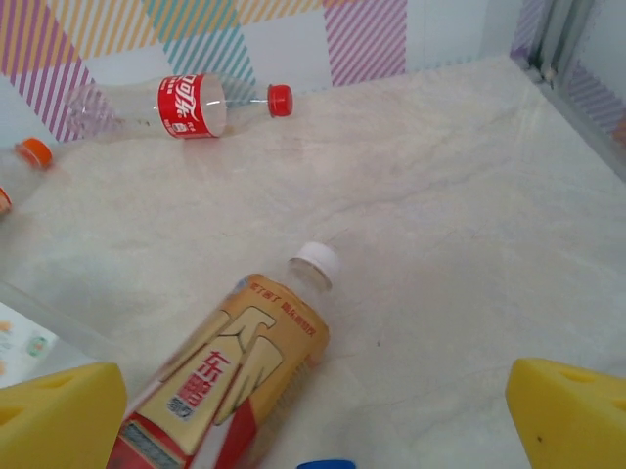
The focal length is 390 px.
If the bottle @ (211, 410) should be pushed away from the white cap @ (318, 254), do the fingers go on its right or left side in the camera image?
Right
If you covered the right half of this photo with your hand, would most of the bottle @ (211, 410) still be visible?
Yes
